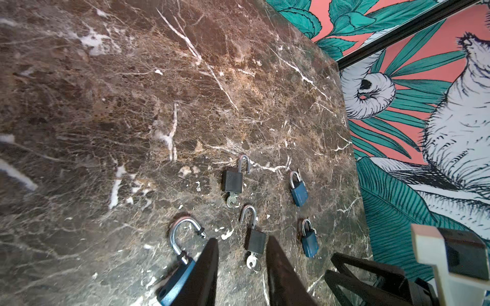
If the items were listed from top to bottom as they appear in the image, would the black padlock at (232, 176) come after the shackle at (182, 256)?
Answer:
No
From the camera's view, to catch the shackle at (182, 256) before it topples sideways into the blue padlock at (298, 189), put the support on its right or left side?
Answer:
Right
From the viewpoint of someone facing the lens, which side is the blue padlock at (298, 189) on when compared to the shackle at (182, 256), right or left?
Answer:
Left
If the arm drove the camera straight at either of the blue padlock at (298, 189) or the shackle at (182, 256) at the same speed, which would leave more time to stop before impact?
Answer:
The blue padlock
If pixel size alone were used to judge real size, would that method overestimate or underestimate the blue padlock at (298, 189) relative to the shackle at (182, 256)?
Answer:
Underestimate
